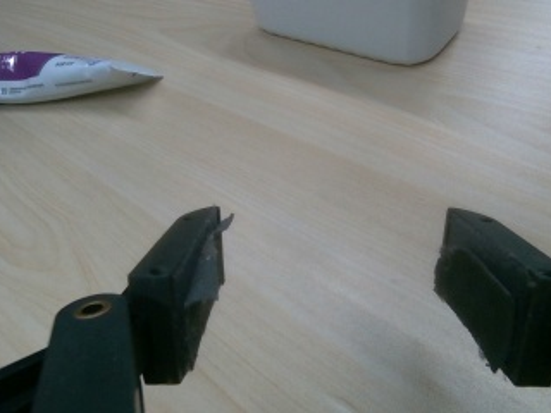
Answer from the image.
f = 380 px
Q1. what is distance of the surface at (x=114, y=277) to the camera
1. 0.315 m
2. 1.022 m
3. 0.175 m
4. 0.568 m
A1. 3

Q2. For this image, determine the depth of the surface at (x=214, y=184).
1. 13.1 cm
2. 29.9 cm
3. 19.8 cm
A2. 3

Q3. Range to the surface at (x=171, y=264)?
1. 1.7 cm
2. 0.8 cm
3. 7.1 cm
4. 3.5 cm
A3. 3

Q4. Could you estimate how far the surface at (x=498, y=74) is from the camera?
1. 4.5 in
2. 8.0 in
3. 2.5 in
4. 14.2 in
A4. 2

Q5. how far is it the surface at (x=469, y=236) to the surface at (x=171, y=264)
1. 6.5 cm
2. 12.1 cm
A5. 1

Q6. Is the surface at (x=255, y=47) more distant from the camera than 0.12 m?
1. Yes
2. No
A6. 1

